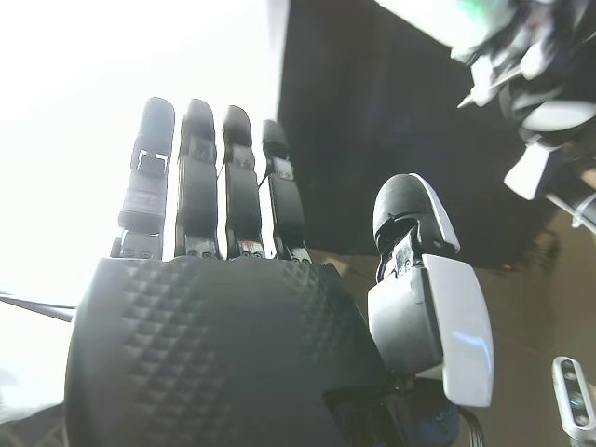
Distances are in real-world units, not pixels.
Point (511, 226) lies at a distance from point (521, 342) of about 2227 millimeters.
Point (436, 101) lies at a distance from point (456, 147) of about 163 millimeters.
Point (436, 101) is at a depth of 769 millimeters.
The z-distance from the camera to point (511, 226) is 1041 millimeters.
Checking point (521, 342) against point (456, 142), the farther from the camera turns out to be point (521, 342).
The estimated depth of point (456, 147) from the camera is 854 millimeters.
